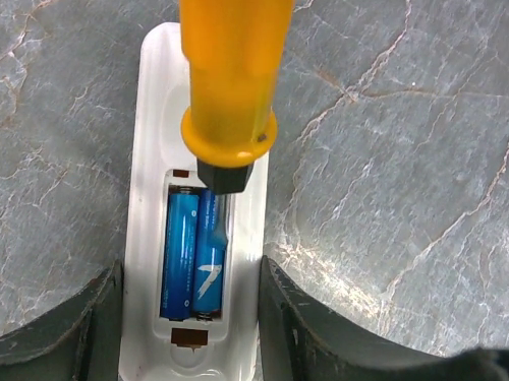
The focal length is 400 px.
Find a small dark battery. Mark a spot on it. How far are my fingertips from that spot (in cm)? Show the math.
Where the fingertips would meet: at (193, 272), depth ~ 14.9 cm
Small dark battery: at (183, 201), depth ~ 13.4 cm
Forward = object depth - fingertip depth = 13.4 - 14.9 = -1.5 cm
Right of the fingertips ~ -0.3 cm
Down from the fingertips ~ -2.6 cm
Straight-line distance = sqrt(forward**2 + right**2 + down**2) = sqrt((-1.5)**2 + (-0.3)**2 + (-2.6)**2) = 3.0 cm
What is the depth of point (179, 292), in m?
0.134
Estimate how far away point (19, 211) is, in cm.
15.0
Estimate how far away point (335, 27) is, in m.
0.164
